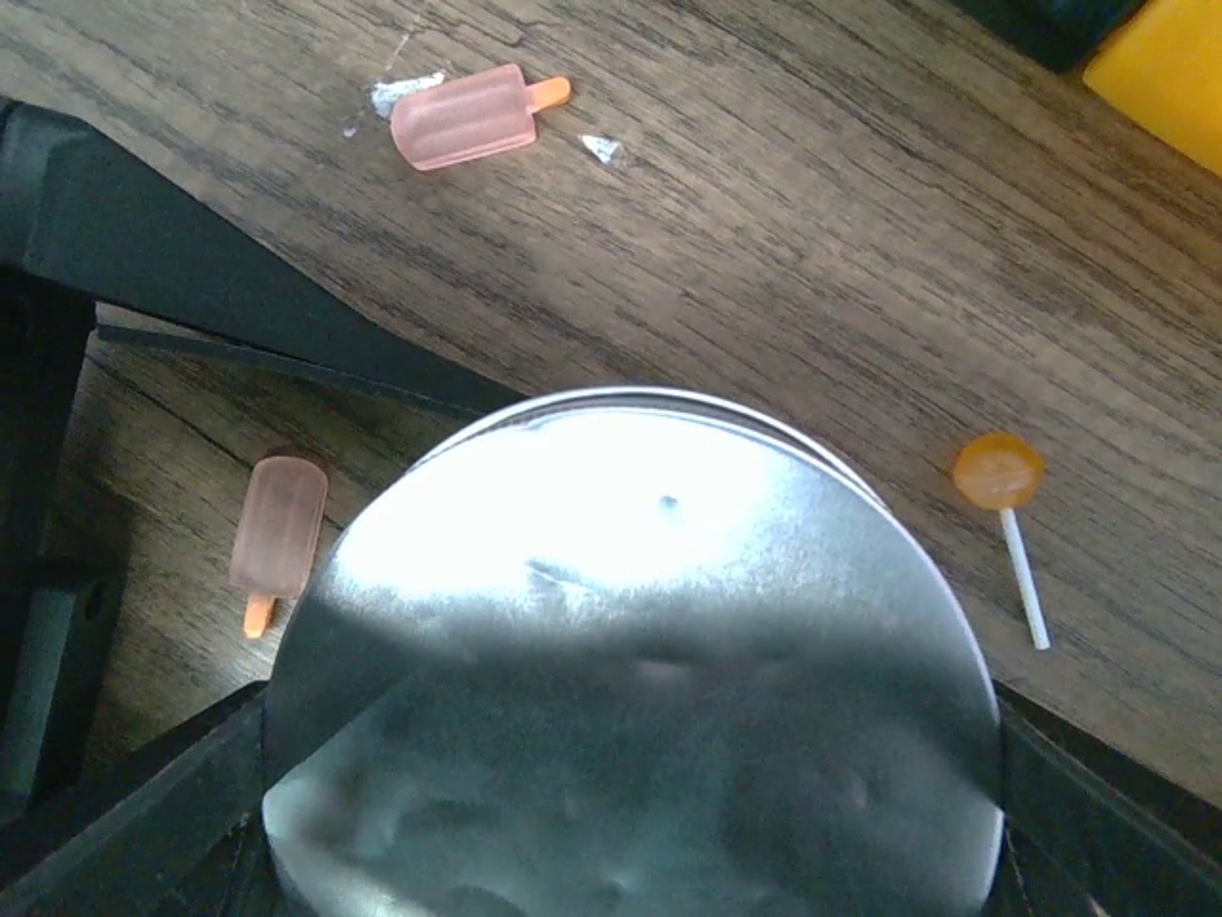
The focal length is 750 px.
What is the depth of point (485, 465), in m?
0.077
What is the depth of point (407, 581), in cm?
7.9
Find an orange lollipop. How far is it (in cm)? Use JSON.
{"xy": [999, 469], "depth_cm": 13.4}
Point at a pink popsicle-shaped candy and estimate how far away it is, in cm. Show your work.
Pixel: (478, 115)
Opposite edges: (393, 140), (570, 89)
Apparent size = √((570 - 393)² + (140 - 89)²) = 184 px
Real size ≈ 3.6 cm
Depth = focal length × real size / apparent size = 750 × 3.6 / 184 = 14.7 cm
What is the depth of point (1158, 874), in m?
0.060
